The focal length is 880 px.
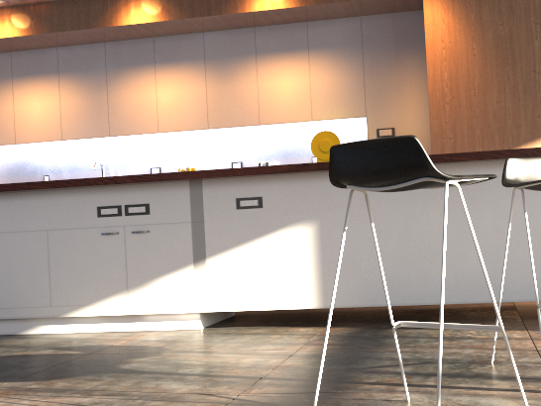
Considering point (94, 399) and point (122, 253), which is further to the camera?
point (122, 253)

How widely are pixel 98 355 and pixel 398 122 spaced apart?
414cm

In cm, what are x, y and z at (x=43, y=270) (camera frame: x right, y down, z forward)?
(-143, 43, 556)

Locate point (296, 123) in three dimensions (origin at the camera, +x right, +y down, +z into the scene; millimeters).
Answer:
(238, -723, 7980)

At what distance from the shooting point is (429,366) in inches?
139

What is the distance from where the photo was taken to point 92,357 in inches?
171

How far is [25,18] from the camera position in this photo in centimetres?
794

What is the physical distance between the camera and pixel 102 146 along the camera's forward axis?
859cm

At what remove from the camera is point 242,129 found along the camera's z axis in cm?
828

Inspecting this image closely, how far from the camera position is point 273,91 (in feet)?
26.2

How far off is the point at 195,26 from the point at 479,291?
4.05 meters

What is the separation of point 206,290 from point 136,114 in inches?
132

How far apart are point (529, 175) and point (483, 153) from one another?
1.37 m

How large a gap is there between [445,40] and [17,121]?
4.15 m

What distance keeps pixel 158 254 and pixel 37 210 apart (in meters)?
0.85

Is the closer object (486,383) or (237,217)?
(486,383)

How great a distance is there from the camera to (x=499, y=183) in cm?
494

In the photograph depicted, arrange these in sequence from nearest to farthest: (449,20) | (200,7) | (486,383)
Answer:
(486,383) < (449,20) < (200,7)

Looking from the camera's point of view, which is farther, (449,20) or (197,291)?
(449,20)

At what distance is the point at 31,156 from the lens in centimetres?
876

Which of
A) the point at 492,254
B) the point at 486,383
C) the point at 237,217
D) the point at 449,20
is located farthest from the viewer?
the point at 449,20

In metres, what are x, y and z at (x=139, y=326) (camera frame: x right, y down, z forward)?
(-0.82, 0.77, 5.47)

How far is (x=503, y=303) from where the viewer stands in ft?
19.5
